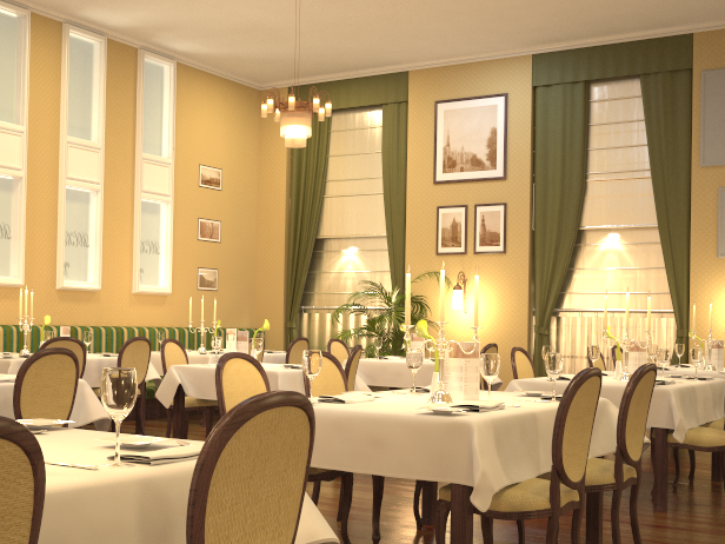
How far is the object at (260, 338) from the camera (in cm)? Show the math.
Endpoints: (265, 318), (257, 360)
Physical size: about 34.0 cm
Apparent size = sqrt((265 - 257)^2 + (360 - 318)^2) = 43 px
Focal length: about 1040 px
Depth = focal length * physical size / apparent size = 1040 * 34.0 / 43 = 822.3 cm
